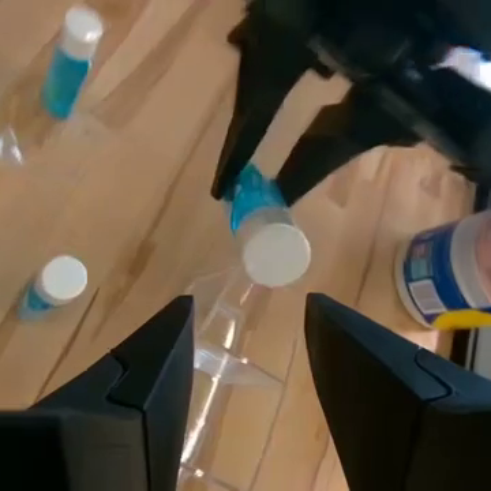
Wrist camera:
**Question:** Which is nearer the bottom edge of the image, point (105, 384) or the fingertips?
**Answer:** point (105, 384)

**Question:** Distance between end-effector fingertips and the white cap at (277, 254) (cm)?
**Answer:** 4 cm

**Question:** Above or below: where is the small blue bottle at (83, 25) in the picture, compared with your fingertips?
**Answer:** above

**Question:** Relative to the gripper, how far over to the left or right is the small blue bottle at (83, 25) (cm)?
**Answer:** 9 cm left

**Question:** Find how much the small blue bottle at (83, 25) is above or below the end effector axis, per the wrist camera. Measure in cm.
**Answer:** 8 cm up

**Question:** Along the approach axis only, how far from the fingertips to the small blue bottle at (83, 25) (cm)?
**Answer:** 20 cm

